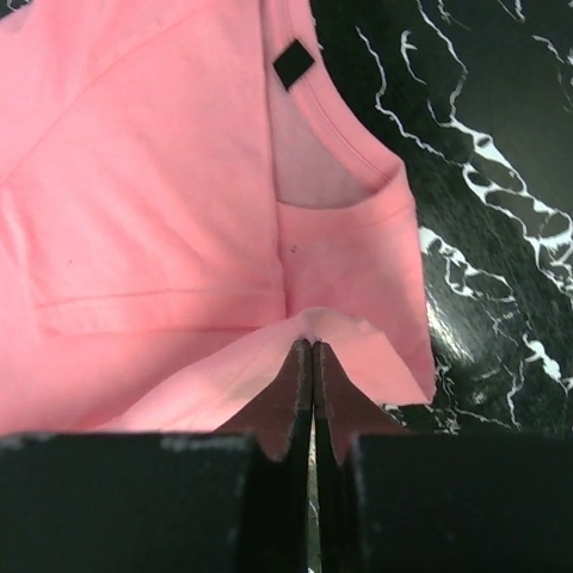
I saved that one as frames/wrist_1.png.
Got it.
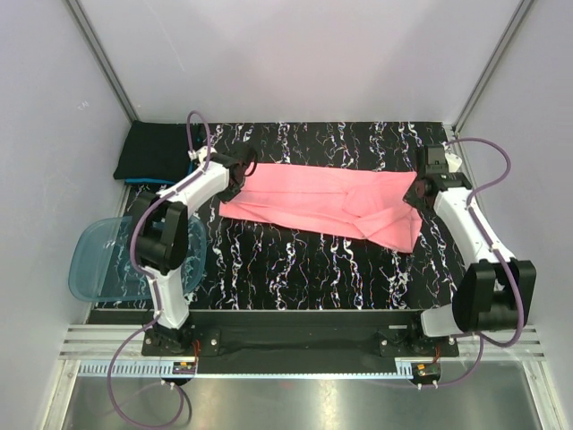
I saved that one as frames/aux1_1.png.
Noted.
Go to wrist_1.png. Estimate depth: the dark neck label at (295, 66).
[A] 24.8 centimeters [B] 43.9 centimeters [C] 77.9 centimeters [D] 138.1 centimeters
[A]
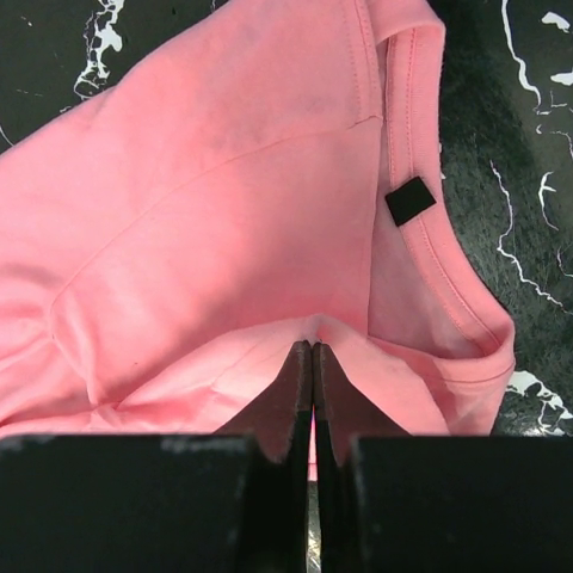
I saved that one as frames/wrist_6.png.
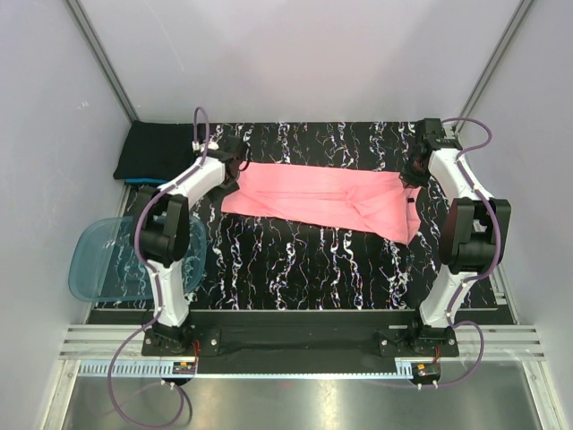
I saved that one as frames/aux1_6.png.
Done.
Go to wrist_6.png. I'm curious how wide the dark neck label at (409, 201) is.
2.0 centimeters
